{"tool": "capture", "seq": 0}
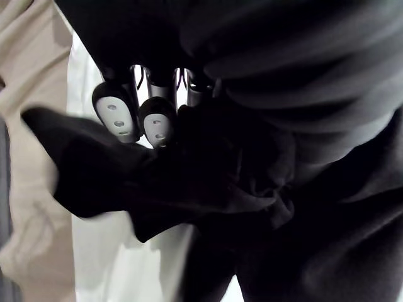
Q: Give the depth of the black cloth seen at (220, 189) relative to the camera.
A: 9.1 cm
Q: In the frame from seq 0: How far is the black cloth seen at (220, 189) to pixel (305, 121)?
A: 4.7 cm
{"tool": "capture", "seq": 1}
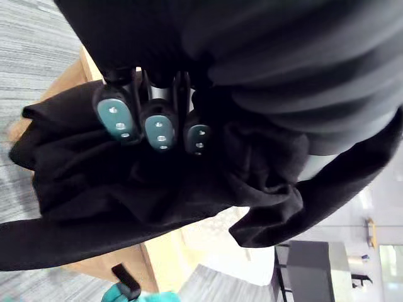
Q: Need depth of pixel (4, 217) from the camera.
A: 44.0 cm
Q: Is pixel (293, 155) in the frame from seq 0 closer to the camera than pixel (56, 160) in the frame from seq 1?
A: yep
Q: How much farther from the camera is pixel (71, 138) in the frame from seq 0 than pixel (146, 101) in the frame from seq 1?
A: 3.3 cm
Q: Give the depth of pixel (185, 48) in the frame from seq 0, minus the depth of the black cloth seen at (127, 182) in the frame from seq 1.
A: -3.8 cm
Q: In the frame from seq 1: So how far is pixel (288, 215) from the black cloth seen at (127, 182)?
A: 8.1 cm
